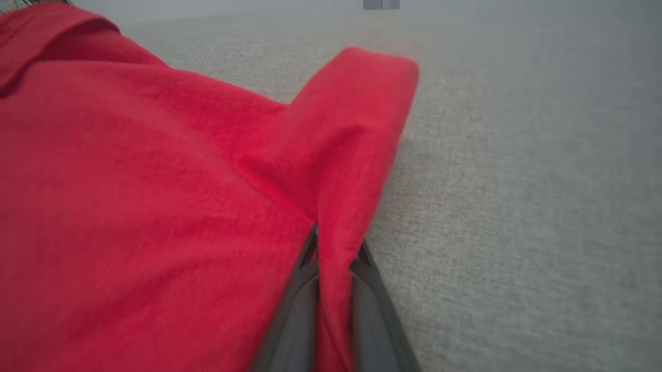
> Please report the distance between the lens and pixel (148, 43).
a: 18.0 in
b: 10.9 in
b
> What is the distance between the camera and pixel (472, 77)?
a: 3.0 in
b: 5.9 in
b
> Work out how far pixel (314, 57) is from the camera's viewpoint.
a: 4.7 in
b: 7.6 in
b
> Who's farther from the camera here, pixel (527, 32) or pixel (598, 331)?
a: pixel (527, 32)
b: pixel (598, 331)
a
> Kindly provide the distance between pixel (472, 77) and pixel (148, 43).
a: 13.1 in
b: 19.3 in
a
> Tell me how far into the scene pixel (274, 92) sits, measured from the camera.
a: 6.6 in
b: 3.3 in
a
